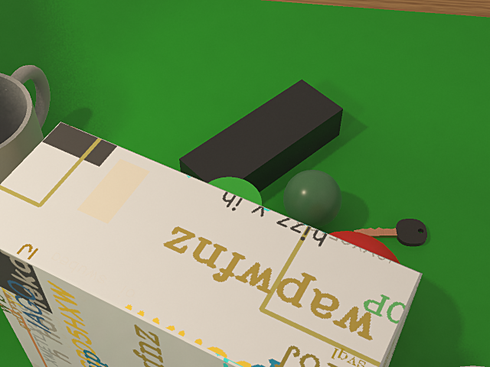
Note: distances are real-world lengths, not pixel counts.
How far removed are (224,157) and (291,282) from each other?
0.849 feet

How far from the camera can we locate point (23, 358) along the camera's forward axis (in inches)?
16.87

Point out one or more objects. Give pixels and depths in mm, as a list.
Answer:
- block (268, 139): 504 mm
- key (401, 232): 483 mm

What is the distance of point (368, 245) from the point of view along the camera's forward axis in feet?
1.329

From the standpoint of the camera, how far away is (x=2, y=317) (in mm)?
446

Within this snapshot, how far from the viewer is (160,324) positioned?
231 mm

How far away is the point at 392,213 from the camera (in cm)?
49.8

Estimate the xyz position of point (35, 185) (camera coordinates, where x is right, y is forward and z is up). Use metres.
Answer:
(-0.079, 0.268, -0.001)

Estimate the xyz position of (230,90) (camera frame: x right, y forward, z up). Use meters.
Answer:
(-0.012, 0.577, 0.076)

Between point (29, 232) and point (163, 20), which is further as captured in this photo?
point (163, 20)

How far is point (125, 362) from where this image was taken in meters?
0.273

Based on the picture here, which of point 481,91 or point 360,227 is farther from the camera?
point 481,91

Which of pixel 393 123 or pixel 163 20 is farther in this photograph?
pixel 163 20

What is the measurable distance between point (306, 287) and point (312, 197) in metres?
0.224

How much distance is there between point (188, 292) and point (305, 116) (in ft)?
0.980

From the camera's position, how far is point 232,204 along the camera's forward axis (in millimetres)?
262

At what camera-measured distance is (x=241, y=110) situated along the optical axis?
56.2 cm

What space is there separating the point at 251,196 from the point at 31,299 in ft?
0.347
